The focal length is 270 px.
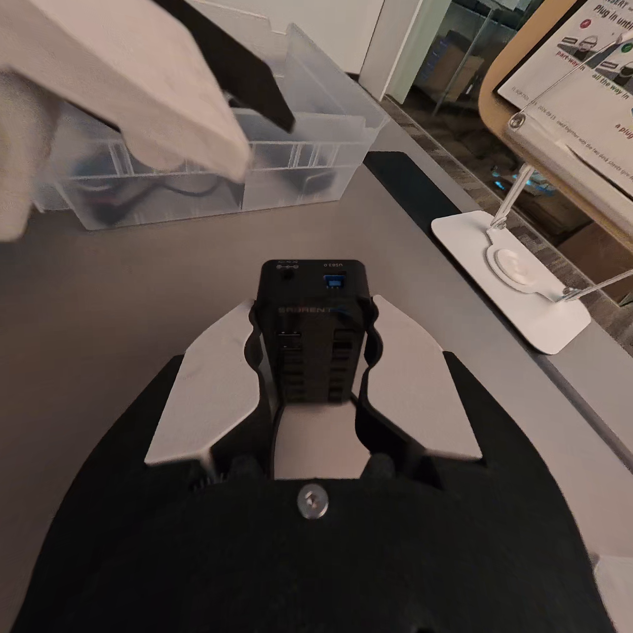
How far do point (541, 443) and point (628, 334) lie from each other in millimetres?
2421

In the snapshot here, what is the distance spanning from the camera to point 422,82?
9.530ft

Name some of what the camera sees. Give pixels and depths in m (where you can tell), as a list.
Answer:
- black multi-port USB hub (313, 342): 0.131 m
- clear plastic divided bin (308, 154)

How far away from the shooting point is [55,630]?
37 millimetres

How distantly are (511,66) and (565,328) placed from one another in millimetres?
303

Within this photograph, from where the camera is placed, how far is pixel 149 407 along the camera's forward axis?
0.07 metres

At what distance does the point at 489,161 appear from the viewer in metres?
2.76

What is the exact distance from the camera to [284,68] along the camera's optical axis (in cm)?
35.5

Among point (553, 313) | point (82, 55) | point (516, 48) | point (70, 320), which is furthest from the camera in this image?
point (553, 313)

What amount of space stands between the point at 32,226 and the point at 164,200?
98 millimetres

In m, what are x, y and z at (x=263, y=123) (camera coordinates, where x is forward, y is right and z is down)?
(0.206, -0.041, -0.149)

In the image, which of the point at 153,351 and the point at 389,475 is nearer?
the point at 389,475

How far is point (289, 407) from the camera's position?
0.636ft

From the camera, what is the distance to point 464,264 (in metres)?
0.35

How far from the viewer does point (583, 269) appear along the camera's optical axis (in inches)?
79.37

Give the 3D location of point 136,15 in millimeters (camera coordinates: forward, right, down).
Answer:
(41, -27, -46)

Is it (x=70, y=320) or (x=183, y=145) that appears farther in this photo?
(x=70, y=320)

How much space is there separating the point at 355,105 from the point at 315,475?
0.35 meters
